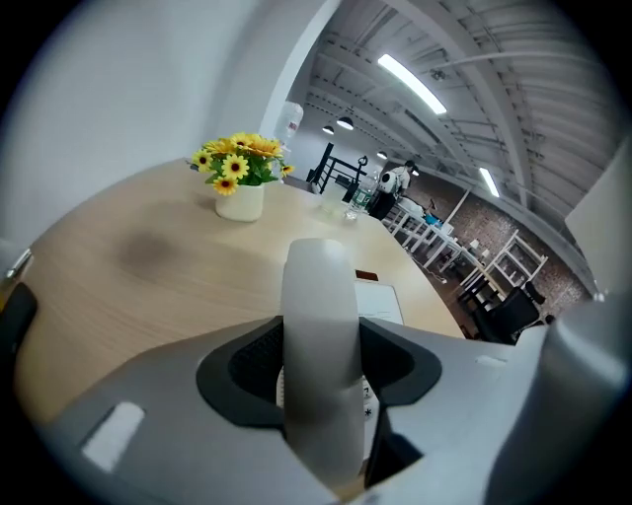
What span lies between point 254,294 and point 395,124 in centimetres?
544.2

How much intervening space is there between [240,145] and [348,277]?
0.818 feet

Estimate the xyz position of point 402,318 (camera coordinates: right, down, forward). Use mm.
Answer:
(115, 95, 175)

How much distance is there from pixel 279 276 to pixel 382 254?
0.35 m

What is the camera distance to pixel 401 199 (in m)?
2.78

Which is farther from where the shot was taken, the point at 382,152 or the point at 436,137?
the point at 382,152

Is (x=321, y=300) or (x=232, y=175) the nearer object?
(x=321, y=300)

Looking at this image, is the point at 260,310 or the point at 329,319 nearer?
the point at 329,319

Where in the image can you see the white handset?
(318, 296)

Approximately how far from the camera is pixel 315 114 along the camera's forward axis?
13.567ft

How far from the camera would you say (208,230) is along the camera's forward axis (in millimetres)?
236

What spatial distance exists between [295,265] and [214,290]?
13.7 cm

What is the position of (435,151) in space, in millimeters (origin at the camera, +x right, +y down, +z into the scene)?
(3458, -2841, 3216)

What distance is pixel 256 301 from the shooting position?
17.9 centimetres

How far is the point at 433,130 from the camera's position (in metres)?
2.40

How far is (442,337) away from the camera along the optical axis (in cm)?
5.0

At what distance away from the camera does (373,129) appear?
4.19 metres

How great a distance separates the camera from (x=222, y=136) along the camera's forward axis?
0.66 metres
